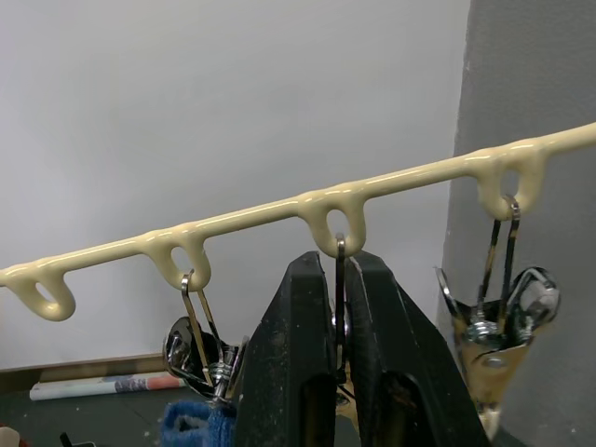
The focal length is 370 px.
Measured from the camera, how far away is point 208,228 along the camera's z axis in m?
0.110

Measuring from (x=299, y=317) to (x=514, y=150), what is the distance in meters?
0.080

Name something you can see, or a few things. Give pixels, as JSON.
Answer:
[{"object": "clip hanger", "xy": [280, 212]}, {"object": "silver clip", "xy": [340, 280]}]

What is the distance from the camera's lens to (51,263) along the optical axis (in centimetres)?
11.0

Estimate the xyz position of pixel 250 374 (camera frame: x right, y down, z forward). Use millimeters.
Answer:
(-9, 27, 64)

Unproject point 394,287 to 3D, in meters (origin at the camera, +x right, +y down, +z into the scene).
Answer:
(0.020, 0.014, 0.079)

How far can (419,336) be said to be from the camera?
68 mm

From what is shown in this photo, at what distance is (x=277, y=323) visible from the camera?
0.072 m

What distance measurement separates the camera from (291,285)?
80 mm

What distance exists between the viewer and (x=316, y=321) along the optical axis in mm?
70

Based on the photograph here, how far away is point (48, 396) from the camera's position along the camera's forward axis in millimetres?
944

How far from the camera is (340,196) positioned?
0.103 metres
